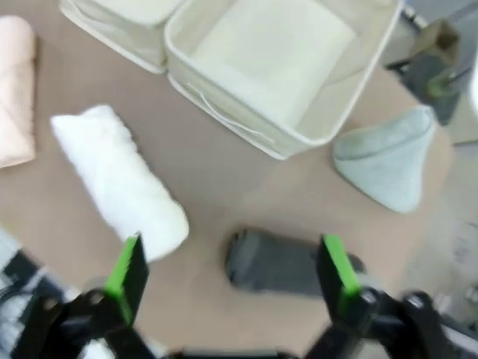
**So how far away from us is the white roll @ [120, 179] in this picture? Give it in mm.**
approximately 364 mm

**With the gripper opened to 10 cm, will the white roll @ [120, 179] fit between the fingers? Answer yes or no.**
yes

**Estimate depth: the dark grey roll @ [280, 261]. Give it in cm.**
approximately 38.8 cm

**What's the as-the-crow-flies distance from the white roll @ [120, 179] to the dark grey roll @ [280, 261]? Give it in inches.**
approximately 8.9 in

